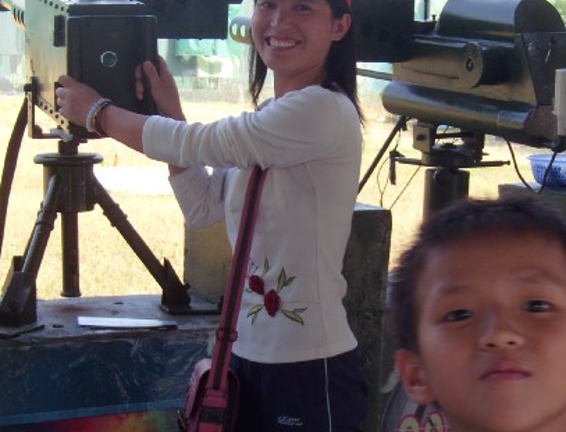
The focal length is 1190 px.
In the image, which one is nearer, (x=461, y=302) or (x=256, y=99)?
(x=461, y=302)

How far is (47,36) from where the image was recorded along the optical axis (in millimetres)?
2851

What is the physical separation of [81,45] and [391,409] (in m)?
1.47

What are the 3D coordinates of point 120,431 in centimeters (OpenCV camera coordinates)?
(-44, 58, 317)

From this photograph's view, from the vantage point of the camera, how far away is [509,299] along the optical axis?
1.34m

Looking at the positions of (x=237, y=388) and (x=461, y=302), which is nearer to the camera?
(x=461, y=302)

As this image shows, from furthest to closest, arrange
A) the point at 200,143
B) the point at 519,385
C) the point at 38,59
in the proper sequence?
the point at 38,59 > the point at 200,143 > the point at 519,385

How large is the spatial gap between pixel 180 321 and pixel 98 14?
0.96 metres

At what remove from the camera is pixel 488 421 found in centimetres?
129

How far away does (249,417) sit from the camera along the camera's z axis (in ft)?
8.59

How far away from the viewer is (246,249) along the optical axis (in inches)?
98.9

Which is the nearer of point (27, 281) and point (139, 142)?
point (139, 142)

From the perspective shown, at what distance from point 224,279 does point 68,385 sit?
592mm

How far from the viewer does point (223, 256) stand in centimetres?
344

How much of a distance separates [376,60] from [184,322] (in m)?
0.93

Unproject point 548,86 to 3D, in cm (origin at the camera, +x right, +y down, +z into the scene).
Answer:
(68, -33, 308)

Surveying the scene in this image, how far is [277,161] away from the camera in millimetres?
2510

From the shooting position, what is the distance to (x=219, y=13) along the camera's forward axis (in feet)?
10.6

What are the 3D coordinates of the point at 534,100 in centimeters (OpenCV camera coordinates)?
(65, -30, 309)

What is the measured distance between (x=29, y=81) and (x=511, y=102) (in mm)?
1260

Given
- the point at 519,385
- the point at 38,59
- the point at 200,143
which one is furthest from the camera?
the point at 38,59

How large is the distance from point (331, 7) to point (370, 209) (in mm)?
906

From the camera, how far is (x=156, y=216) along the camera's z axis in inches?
253
